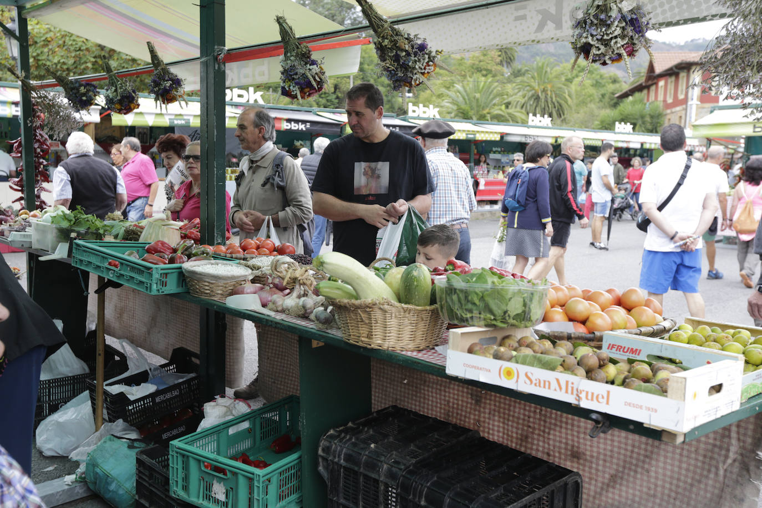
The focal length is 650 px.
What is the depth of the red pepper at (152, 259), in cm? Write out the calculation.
Opposite edges: (143, 256), (166, 263)
True span ≈ 12.6 cm
Apparent span = √((166 − 143)² + (263 − 256)²) = 24 px
Depth = focal length × true span / apparent span = 650 × 12.6 / 24 = 341.2 cm
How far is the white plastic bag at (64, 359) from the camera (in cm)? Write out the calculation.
Opposite edges: (41, 369), (88, 369)
True span ≈ 33.5 cm
Apparent span = 88 − 41 = 47 px
Depth = focal length × true span / apparent span = 650 × 33.5 / 47 = 463.3 cm
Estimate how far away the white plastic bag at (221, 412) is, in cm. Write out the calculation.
Opposite edges: (198, 425), (249, 425)
True span ≈ 26.6 cm
Apparent span = 249 − 198 = 51 px
Depth = focal length × true span / apparent span = 650 × 26.6 / 51 = 339.0 cm
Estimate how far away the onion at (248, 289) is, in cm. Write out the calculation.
Opposite edges: (233, 289), (264, 287)
True span ≈ 14.7 cm
Apparent span = √((264 − 233)² + (289 − 287)²) = 31 px
Depth = focal length × true span / apparent span = 650 × 14.7 / 31 = 308.2 cm
